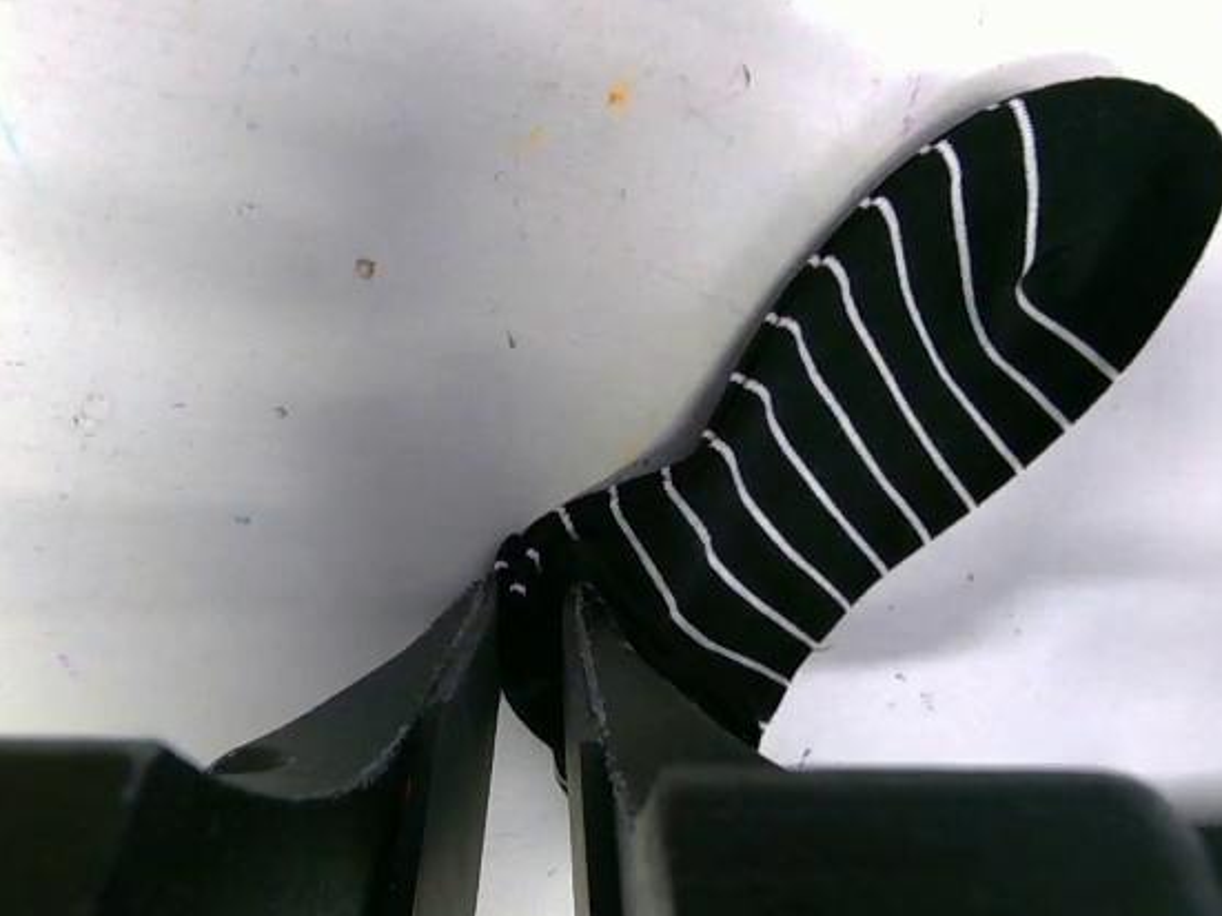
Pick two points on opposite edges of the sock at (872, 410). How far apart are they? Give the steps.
Real span ≈ 16.6 cm
Opposite edges: (536, 733), (1190, 107)
Apparent span = √((1190 - 536)² + (733 - 107)²) = 905 px
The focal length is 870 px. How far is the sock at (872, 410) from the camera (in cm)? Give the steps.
Distance from the camera = focal length · real span / apparent span = 870 · 16.6 / 905 = 16.0 cm
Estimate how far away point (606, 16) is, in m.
0.117
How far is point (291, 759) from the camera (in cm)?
7.4
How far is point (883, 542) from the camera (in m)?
0.174
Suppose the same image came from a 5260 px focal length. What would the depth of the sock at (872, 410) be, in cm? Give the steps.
Distance from the camera = focal length · real span / apparent span = 5260 · 16.6 / 905 = 96.5 cm
